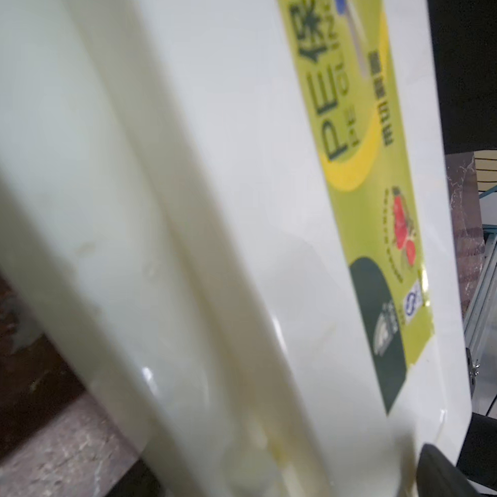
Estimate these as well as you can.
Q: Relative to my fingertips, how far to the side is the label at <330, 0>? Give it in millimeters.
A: 8 mm to the right
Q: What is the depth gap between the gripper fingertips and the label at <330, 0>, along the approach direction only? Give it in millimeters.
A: 11 mm
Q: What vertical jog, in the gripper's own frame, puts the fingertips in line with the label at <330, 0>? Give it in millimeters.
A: 100 mm up
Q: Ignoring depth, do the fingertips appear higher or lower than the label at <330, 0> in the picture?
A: lower
